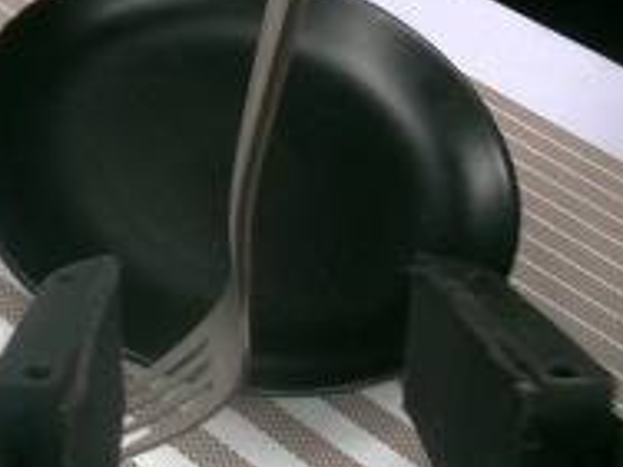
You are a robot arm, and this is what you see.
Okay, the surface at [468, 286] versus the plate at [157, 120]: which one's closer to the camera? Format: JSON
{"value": "surface at [468, 286]"}

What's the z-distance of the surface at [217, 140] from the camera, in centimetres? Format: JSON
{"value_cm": 29}

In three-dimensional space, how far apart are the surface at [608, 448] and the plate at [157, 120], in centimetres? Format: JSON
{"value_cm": 24}

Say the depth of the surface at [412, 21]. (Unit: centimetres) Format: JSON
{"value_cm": 39}

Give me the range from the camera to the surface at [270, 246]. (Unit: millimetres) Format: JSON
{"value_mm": 267}

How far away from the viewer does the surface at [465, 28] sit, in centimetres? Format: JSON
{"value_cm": 40}

